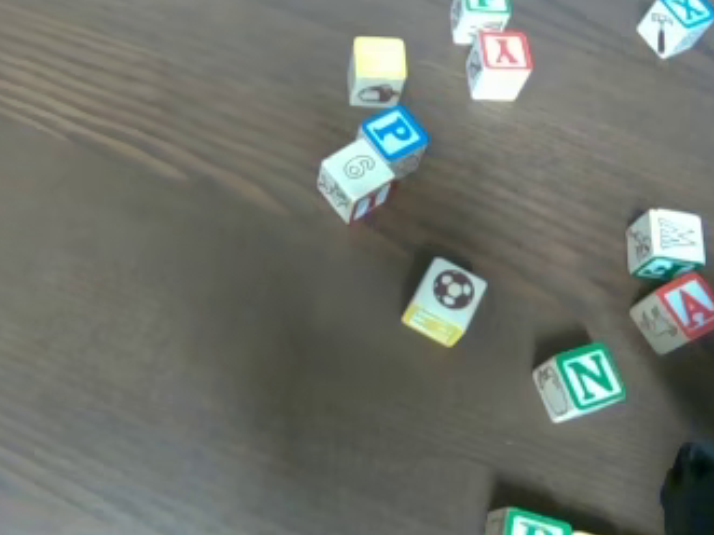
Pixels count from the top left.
If the image were wrongly displayed as its mirror image, which way would one look from the pale block at column 451, row 290 to find the plain-sided block at column 663, row 234, left or right?
=> Left
Which direction should the pale block at column 451, row 290 be nudged, left or right, to bring it sideways toward the plain-sided block at column 663, row 234 in the picture?
=> Right
